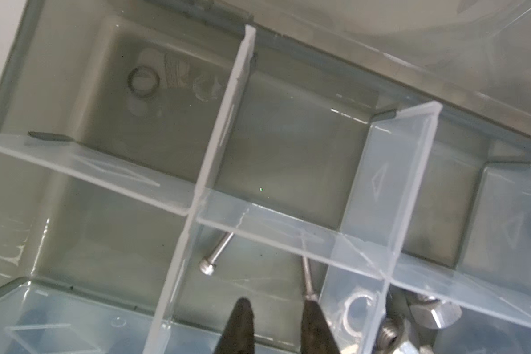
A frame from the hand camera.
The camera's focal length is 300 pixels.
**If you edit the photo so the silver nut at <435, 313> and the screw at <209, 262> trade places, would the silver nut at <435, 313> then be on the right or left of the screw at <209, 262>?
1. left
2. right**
1.

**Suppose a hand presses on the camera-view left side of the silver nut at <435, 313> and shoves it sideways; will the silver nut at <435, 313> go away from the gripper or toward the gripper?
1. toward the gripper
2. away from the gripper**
2.

